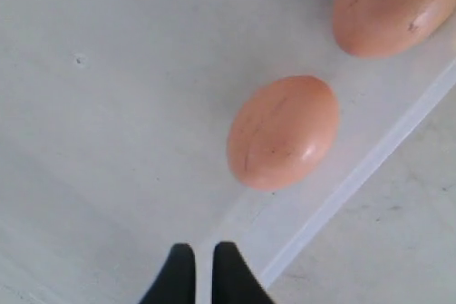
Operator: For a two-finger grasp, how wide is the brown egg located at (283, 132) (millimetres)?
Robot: 56 mm
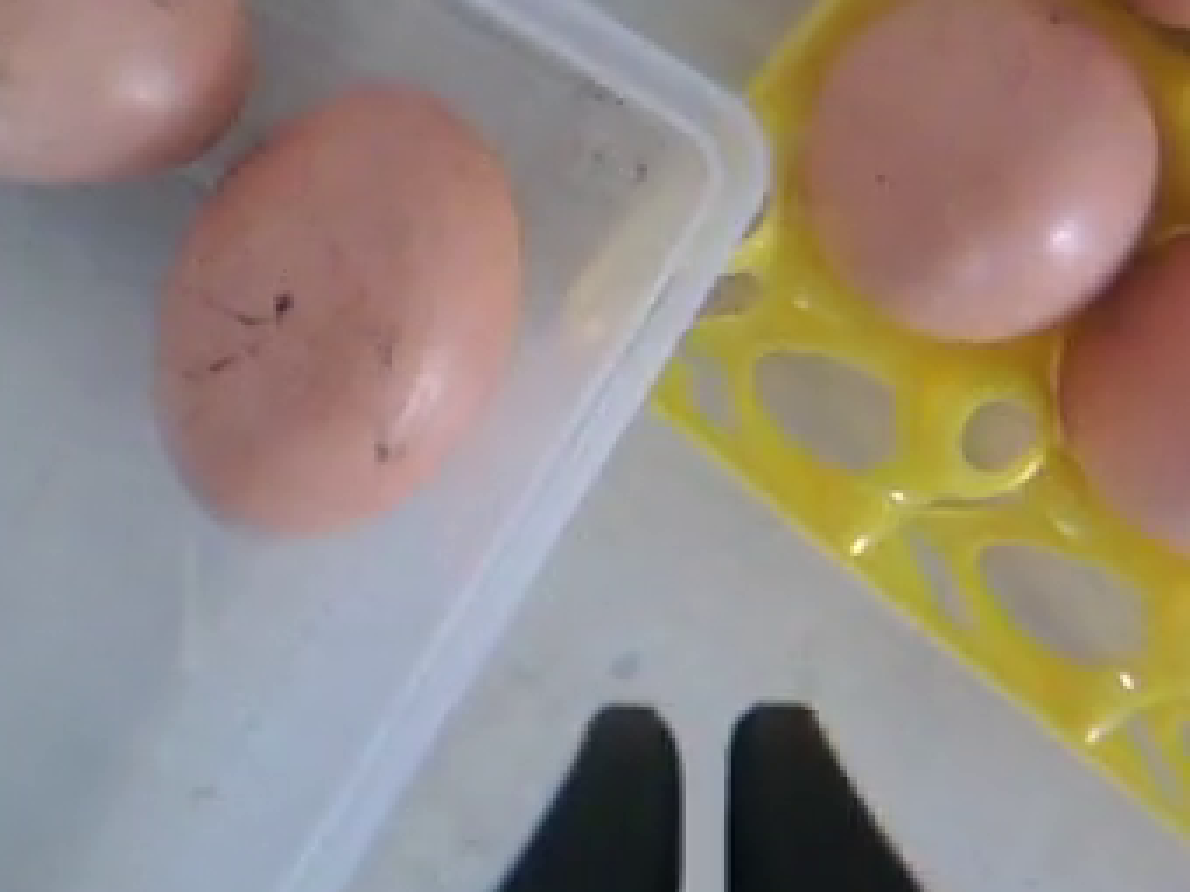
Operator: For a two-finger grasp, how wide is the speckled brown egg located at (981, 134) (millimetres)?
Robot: 42 mm
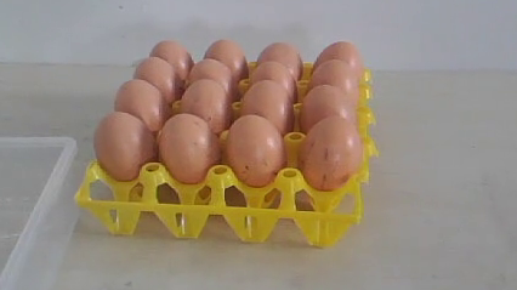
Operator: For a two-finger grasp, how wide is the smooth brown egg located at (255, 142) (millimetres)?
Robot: 43 mm
